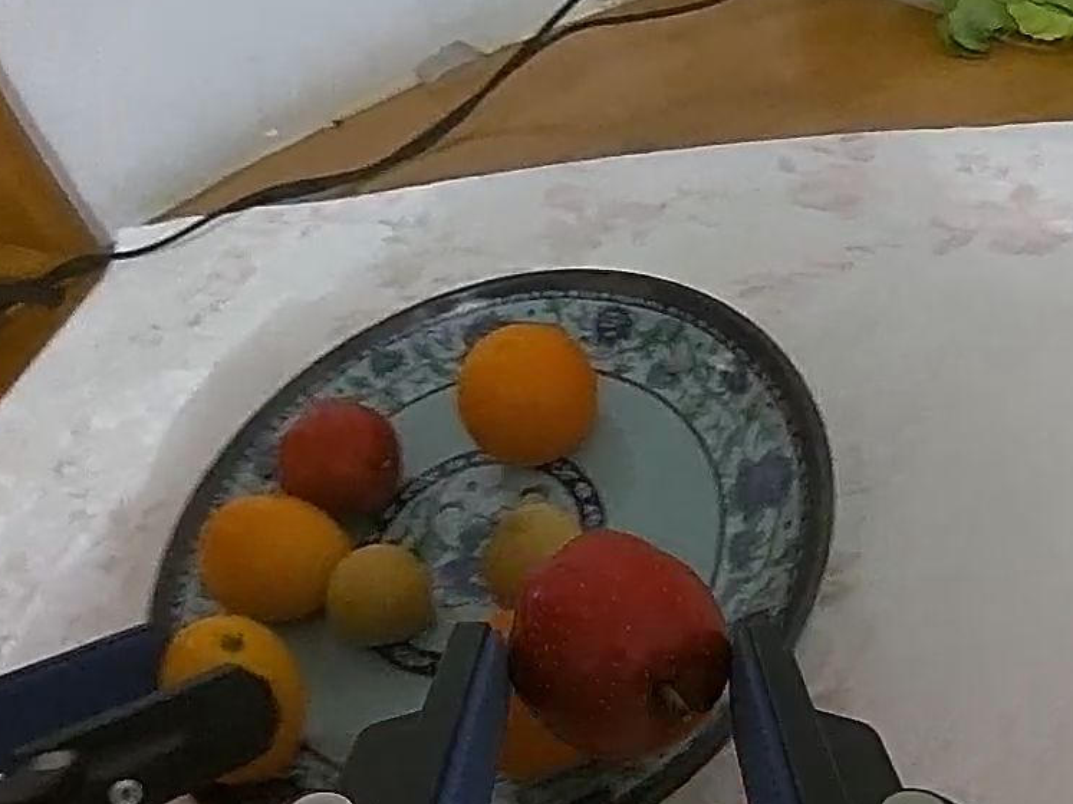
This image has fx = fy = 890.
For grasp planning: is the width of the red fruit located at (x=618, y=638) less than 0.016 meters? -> No.
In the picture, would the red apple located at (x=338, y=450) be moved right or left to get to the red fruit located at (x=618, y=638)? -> Right.
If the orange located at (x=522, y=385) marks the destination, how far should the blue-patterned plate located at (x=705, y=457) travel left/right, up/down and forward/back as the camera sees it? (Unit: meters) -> Left: 0.044 meters / up: 0.017 meters / back: 0.001 meters.
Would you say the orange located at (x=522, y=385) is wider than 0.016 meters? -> Yes.
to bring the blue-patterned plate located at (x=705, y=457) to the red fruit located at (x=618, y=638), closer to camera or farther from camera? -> Closer.
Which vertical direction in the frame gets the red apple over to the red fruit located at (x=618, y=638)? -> Down.
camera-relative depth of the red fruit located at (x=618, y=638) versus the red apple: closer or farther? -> Closer.
